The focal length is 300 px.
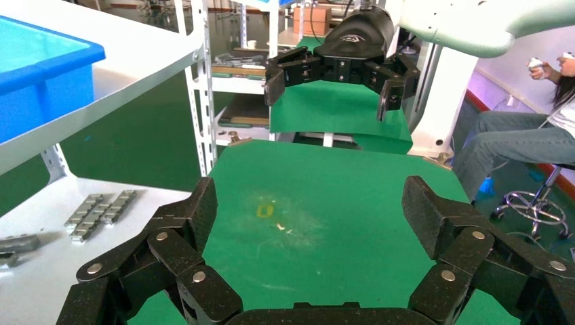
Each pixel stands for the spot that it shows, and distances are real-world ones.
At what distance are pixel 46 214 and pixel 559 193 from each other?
9.647ft

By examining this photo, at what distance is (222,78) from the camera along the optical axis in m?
1.85

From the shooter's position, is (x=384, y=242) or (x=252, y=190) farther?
(x=252, y=190)

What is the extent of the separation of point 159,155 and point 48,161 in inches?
59.95

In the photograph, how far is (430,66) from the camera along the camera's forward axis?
2013 millimetres

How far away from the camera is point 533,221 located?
183.4 centimetres

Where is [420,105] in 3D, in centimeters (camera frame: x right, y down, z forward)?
(96.9, -44.6, 215.0)

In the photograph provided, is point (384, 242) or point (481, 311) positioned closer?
point (481, 311)

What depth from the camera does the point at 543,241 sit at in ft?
5.71

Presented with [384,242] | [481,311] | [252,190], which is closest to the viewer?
[481,311]

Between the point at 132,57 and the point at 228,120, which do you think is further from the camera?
the point at 228,120

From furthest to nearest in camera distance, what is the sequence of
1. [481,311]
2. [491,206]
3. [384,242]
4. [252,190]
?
[491,206] > [252,190] > [384,242] > [481,311]

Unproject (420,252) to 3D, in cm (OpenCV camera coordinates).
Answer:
(24.7, 16.2, 55.0)

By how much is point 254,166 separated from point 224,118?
5.029ft

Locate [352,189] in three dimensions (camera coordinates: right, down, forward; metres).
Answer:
(0.152, 0.056, 0.694)

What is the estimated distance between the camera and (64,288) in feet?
1.93

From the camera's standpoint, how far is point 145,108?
3065 mm

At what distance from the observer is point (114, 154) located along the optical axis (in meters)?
2.33

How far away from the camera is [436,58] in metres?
1.97

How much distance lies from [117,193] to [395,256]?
754 millimetres

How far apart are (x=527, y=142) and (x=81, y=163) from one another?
9.263ft

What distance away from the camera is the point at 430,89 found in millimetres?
2077

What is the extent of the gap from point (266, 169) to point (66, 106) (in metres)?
0.47
